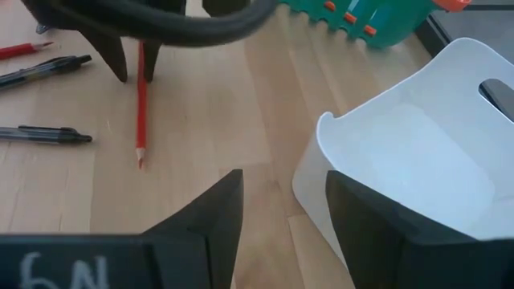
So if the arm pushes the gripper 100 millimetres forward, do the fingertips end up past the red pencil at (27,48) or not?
No.
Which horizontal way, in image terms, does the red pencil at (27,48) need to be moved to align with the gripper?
Right.
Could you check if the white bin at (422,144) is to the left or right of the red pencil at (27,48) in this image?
Right.
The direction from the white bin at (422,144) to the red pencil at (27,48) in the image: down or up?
Up.
